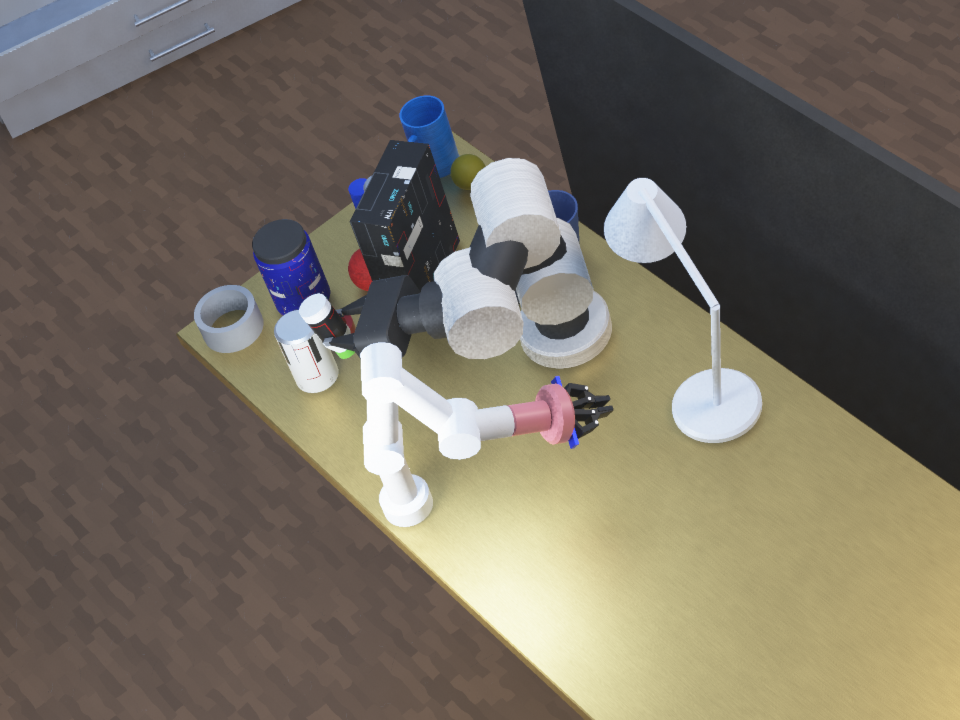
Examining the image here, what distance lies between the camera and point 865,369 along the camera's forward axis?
3118 mm

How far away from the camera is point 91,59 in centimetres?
454.6

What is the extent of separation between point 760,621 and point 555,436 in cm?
35.4

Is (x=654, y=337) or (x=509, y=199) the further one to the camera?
(x=654, y=337)

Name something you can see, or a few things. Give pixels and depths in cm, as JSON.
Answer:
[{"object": "can", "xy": [305, 354], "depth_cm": 292.0}, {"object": "mug", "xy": [430, 129], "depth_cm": 314.3}]

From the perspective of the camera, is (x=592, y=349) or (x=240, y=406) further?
(x=240, y=406)

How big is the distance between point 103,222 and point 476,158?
4.756ft

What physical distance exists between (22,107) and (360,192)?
169.2cm

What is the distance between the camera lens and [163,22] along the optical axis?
14.883ft

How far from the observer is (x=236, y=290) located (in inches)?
121.76

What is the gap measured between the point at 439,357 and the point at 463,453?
0.419m

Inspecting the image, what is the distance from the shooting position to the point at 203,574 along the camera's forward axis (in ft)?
12.164

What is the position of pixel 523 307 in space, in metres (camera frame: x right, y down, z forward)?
(0.061, -0.073, 2.818)

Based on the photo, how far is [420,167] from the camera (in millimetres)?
2949

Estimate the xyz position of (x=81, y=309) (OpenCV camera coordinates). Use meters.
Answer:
(-0.832, -0.105, 4.210)

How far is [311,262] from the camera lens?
3.027m

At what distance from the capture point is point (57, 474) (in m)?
3.936

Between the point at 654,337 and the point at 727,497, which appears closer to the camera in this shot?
the point at 727,497
